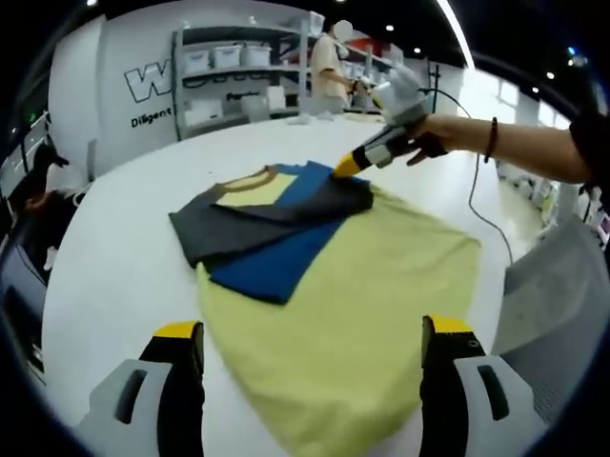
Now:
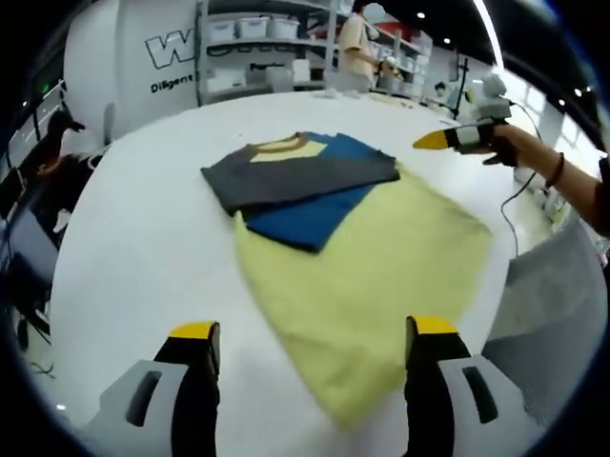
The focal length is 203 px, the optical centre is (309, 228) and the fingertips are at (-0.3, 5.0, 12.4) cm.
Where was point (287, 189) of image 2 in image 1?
[251, 234]
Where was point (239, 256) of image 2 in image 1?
[203, 312]
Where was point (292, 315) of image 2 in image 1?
[261, 375]
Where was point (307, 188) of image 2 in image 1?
[272, 230]
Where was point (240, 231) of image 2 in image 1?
[202, 286]
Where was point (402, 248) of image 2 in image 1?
[379, 285]
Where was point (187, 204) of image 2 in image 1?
[155, 252]
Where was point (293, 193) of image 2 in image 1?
[257, 238]
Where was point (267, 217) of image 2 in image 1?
[231, 267]
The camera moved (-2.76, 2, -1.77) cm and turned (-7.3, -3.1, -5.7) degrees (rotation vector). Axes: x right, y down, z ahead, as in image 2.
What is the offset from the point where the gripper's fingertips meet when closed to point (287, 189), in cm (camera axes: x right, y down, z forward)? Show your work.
Match in image 1: (251, 234)
Lens distortion: small
Without the rotation = (251, 234) rotated by (7.3, 3.1, 5.7) degrees = (263, 203)
Parallax in x = 263 - 287 = -24 px
Pixels from centre = 263 - 309 = -46 px
Depth = (focal length × move right - pixels from centre × move ahead) / parallax = (203 × (-2.76) - (-46) × (-1.77)) / (-24) = (-560.28 - 81.42) / (-24) = -641.7 / (-24) = 26.7 cm
Right of the camera = (x - centre x) × depth / focal length = (287 - 309) × 26.7 / 203 = -2.9 cm
Down from the camera = (y - centre y) × depth / focal length = (189 - 228) × 26.7 / 203 = -5.1 cm
Offset = (right, down, depth) - fingertips = (-2.9, -5.1, 26.7) - (-0.3, 5.0, 12.4) = (-2.6, -10.1, 14.3) cm
Would the fingertips close on that exact spot? no
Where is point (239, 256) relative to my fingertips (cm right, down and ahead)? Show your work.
Match in image 1: (203, 312)
Lens distortion: too large to triangulate
Estimated depth ≈ 19.4 cm
Right of the camera ≈ -7.0 cm
Down from the camera ≈ 2.8 cm
Offset = (right, down, depth) - fingertips = (-7.0, 2.8, 19.4) - (-0.3, 5.0, 12.4) = (-6.7, -2.2, 7.0) cm
Would the fingertips close on that exact spot? no
